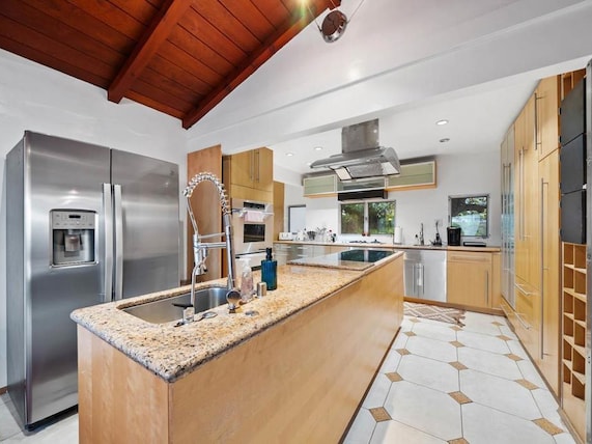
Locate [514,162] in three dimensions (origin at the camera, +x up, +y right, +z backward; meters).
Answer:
(0.65, 2.40, -2.57)

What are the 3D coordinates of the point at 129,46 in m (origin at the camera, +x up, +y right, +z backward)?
(1.48, -1.39, -2.16)

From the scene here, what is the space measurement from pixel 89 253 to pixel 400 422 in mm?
2417

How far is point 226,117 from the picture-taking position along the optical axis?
2.80 meters

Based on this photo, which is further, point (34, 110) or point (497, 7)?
point (34, 110)

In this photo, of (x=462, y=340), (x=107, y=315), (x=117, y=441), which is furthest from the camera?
(x=462, y=340)

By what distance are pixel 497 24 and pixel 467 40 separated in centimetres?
15

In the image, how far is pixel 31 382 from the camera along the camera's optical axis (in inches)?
62.6

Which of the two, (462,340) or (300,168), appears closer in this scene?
(462,340)

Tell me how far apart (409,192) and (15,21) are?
4.98 meters

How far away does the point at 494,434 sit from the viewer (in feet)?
4.74

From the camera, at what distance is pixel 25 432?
160 centimetres

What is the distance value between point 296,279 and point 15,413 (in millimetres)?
2094

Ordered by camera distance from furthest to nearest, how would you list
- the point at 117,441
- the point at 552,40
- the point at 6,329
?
the point at 6,329
the point at 552,40
the point at 117,441

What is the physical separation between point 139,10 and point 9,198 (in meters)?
1.67

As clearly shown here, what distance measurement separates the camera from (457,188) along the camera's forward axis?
408 cm

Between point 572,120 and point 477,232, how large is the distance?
3.07 metres

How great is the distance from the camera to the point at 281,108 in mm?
2373

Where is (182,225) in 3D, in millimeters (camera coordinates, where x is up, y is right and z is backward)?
(-46, -1373, -3131)

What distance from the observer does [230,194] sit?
2.92 m

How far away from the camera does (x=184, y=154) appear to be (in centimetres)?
319

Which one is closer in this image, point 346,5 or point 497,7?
point 497,7

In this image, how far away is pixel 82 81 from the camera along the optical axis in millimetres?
2380
